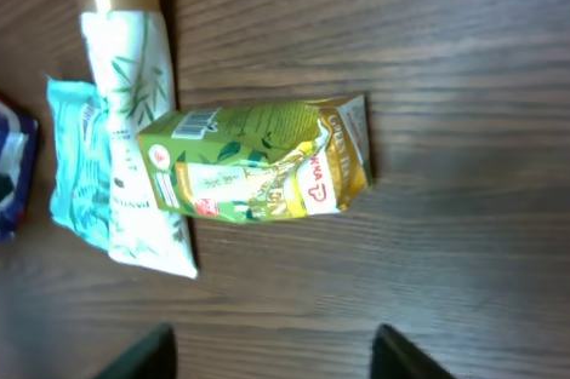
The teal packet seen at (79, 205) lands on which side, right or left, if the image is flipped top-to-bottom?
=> Left.
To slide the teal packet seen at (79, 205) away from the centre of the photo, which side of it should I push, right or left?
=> Right.
